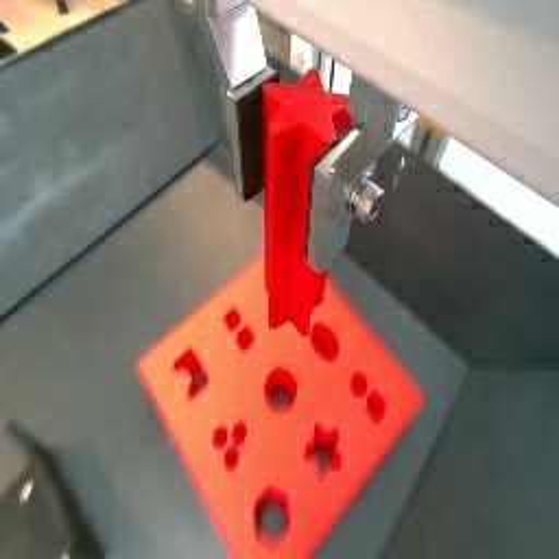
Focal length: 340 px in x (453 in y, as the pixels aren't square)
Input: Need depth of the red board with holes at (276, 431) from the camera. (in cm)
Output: 35.8 cm.
